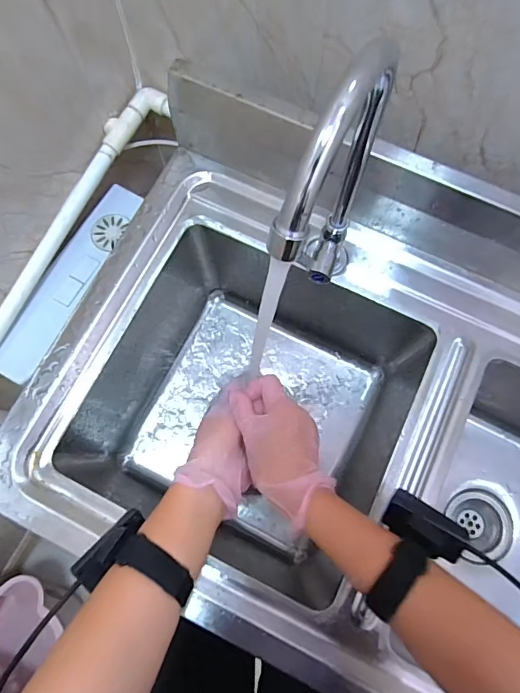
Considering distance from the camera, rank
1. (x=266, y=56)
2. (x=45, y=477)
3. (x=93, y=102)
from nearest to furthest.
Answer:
(x=45, y=477) → (x=266, y=56) → (x=93, y=102)

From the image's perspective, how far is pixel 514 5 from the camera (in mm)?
378

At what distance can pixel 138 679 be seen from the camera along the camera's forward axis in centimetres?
30.2

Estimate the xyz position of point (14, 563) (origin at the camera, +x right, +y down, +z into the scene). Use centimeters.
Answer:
(-60.9, 53.7, 108.2)

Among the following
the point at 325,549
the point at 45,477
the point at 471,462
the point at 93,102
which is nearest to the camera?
the point at 325,549

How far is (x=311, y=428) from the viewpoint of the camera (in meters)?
0.424

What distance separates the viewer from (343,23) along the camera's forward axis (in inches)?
18.45

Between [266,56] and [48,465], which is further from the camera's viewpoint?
[266,56]

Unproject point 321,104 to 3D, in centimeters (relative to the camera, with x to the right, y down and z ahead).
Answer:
(7.9, -31.2, 56.2)

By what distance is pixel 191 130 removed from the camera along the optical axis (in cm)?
55.8

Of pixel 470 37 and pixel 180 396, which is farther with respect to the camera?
pixel 180 396

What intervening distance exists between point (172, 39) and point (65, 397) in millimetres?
508

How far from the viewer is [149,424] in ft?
2.449

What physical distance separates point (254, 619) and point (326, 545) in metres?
0.163

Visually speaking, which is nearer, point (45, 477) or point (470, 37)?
point (470, 37)

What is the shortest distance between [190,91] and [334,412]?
523 mm

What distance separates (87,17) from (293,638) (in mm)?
776

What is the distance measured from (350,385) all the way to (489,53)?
0.495m

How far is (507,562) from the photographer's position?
0.702 meters

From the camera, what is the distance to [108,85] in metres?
0.661

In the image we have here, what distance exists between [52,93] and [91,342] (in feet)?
1.111

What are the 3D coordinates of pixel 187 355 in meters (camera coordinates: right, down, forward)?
(-0.129, 0.016, 0.779)

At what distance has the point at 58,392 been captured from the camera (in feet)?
1.687
